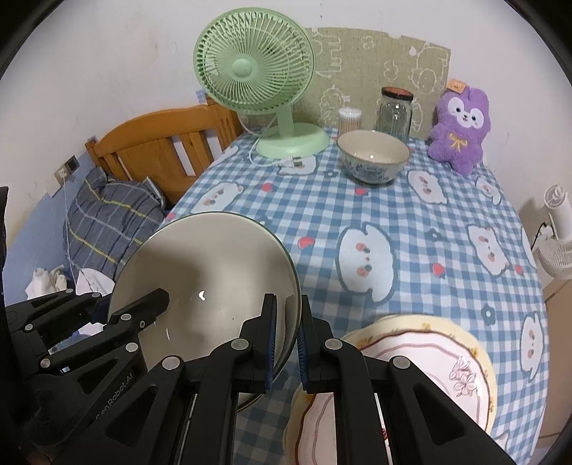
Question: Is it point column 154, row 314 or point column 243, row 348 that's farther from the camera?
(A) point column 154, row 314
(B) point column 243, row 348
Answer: A

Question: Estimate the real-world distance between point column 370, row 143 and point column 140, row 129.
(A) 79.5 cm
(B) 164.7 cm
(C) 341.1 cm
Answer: A

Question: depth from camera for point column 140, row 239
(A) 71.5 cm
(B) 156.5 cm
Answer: A

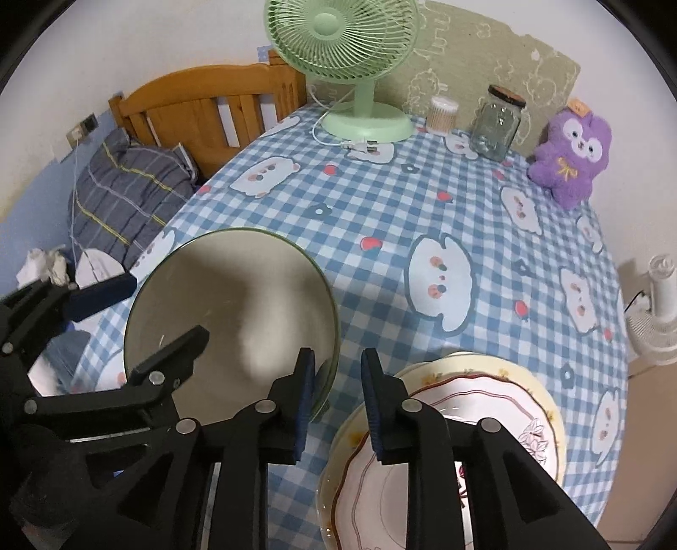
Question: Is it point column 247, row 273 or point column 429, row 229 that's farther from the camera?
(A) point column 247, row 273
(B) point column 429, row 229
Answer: B

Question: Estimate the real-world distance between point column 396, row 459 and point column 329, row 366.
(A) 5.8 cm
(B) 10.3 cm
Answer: A

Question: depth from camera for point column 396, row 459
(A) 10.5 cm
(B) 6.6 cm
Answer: B

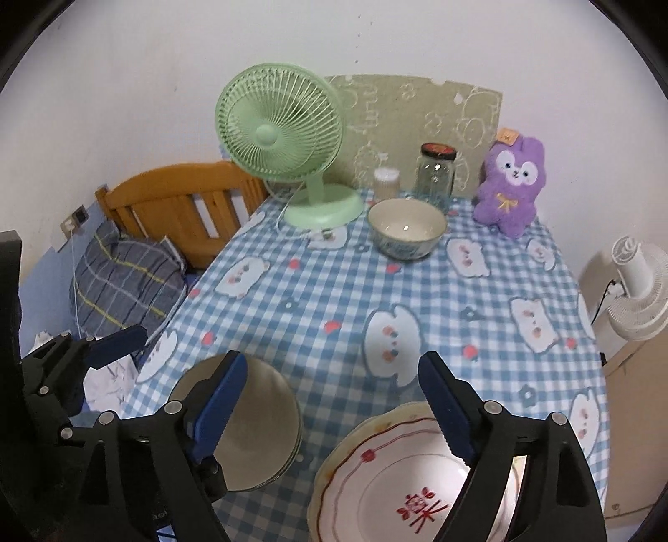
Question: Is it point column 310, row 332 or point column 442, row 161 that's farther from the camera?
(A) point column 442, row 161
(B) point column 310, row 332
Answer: A

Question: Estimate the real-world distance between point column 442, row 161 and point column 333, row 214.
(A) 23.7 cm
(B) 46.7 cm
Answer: A

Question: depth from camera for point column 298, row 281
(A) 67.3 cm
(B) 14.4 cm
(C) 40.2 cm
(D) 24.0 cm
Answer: C

